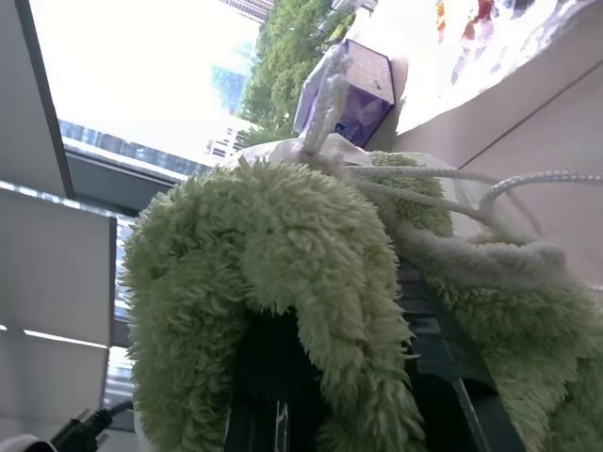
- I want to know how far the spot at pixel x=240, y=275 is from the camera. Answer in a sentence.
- The spot at pixel x=240, y=275 is at a depth of 6.3 cm.
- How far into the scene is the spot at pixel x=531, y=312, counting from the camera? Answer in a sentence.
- From the viewpoint of this photo, the spot at pixel x=531, y=312 is 7.5 cm away.
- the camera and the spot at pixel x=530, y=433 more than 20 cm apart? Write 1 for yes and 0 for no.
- 0
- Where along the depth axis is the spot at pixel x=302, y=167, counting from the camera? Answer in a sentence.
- From the viewpoint of this photo, the spot at pixel x=302, y=167 is 6.3 cm away.
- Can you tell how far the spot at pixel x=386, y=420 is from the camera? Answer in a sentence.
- The distance from the camera to the spot at pixel x=386, y=420 is 5.5 cm.
